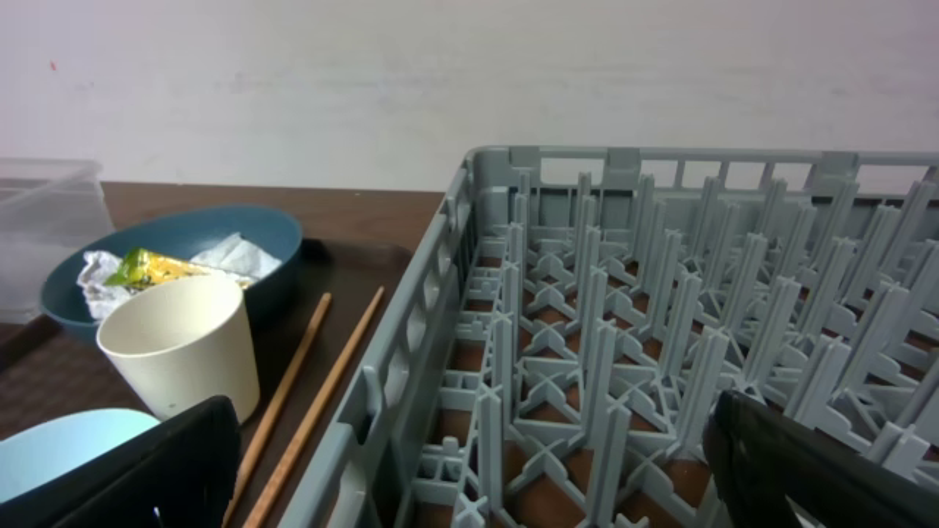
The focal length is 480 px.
Operator: how much distance between gripper fingers and the white tissue paper @ (236,257)
Robot: 39.9 centimetres.
